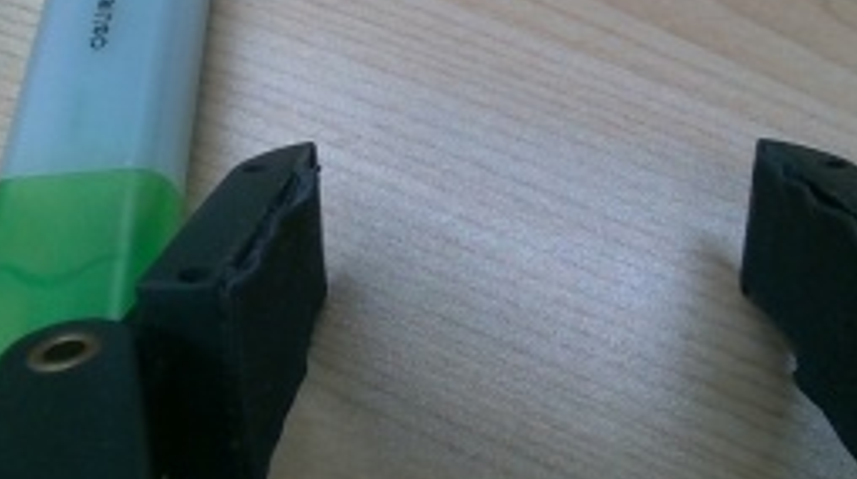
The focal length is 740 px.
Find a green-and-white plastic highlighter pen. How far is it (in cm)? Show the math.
Location: (86, 197)
Opposite edges: (15, 120), (183, 168)
Apparent size = √((183 − 15)² + (168 − 120)²) = 175 px
Actual size ≈ 2.5 cm
Depth = focal length × actual size ÷ apparent size = 740 × 2.5 ÷ 175 = 10.6 cm
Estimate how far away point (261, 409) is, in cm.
6.9
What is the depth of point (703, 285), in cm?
10.9
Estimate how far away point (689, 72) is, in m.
0.128
